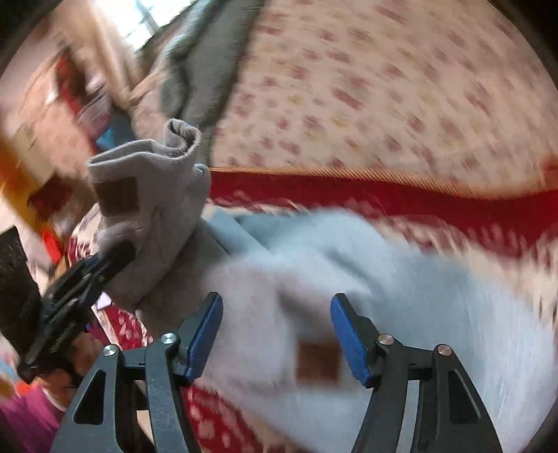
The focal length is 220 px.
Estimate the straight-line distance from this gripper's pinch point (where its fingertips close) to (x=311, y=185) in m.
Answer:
0.315

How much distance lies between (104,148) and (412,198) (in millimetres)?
1255

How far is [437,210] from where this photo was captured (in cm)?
26.8

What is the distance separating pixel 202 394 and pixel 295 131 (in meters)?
0.464

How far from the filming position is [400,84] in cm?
24.8

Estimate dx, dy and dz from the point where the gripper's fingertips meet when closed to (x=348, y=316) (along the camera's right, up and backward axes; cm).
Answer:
(3.3, 0.1, 3.8)

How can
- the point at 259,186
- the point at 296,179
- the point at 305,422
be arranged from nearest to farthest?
the point at 305,422
the point at 296,179
the point at 259,186

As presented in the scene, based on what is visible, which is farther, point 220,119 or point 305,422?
point 220,119

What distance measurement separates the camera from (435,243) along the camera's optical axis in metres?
0.232

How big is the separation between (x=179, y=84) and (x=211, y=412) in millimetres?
692

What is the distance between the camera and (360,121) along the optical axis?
1.027 ft

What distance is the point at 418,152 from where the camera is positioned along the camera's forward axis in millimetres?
277

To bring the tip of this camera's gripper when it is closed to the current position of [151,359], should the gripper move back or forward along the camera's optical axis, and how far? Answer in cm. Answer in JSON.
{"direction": "back", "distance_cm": 7.1}

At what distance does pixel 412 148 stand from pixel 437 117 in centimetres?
8.0

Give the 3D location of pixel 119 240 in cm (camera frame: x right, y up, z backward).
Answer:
(-12.9, -0.1, -14.2)

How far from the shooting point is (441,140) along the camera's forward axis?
24.5 cm

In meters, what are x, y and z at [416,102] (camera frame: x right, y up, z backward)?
(0.237, 0.230, -0.246)

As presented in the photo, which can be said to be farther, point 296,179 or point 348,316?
point 296,179

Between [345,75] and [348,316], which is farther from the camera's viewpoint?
[345,75]

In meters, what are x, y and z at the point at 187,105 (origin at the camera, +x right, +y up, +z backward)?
(-0.243, 0.371, -0.470)

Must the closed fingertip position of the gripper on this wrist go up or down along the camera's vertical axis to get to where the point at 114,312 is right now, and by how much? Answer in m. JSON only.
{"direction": "down", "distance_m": 0.126}

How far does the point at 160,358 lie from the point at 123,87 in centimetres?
114.9

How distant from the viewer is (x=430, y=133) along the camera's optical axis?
25.3 cm

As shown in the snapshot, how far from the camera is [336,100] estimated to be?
320 millimetres

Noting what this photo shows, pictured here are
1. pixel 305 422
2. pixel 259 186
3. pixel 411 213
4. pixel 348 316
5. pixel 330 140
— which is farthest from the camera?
pixel 259 186

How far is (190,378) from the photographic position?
5.9 cm
